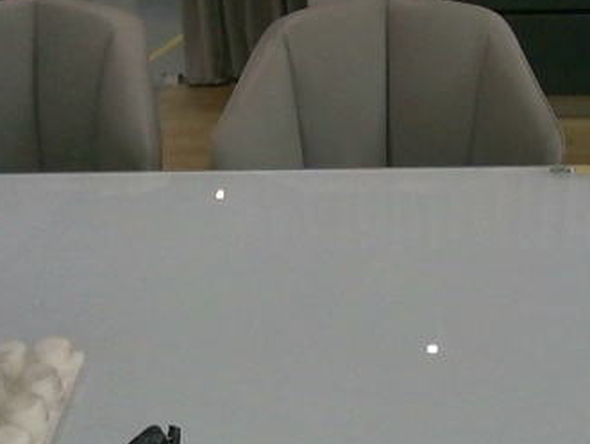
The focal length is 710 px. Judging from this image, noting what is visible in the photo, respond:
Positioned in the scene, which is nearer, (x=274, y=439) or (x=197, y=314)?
(x=274, y=439)

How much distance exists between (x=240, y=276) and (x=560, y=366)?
0.304 meters

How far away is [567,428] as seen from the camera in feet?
1.492

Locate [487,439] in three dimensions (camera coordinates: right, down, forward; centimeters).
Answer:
(12.7, 14.4, 45.4)

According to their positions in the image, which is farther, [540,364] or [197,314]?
[197,314]

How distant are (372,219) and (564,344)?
28.0 centimetres

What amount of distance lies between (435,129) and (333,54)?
171 mm

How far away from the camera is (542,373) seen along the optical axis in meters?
0.510

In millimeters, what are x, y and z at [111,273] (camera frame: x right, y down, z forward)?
(-174, 50, 704)

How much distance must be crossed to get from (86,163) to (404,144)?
0.447 m

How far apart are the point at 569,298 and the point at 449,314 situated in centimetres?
11.0

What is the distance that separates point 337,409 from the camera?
0.496 metres

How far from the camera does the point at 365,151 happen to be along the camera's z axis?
38.65 inches

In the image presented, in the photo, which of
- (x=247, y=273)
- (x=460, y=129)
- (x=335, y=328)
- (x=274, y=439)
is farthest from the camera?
(x=460, y=129)

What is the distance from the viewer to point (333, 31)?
38.93 inches

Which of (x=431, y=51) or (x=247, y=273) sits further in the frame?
(x=431, y=51)

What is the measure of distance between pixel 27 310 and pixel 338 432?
32.4 cm

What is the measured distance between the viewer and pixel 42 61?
1056 mm

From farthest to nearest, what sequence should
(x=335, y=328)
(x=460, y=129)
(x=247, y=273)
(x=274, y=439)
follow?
(x=460, y=129)
(x=247, y=273)
(x=335, y=328)
(x=274, y=439)

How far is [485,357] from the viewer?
534 millimetres

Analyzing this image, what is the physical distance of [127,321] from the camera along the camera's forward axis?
62.3cm

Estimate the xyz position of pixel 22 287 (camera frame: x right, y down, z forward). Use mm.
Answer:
(-252, 62, 691)

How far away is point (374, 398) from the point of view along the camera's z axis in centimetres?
50.2
